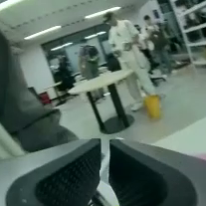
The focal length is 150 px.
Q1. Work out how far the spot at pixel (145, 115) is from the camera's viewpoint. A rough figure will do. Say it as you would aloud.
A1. Two hundred twenty-one centimetres

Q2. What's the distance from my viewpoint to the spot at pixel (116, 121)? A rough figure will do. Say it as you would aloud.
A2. Two hundred twenty-nine centimetres

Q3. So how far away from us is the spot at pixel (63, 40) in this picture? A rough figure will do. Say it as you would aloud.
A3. Four hundred thirty-six centimetres

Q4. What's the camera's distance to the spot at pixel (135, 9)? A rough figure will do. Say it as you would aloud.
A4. Four hundred seventeen centimetres

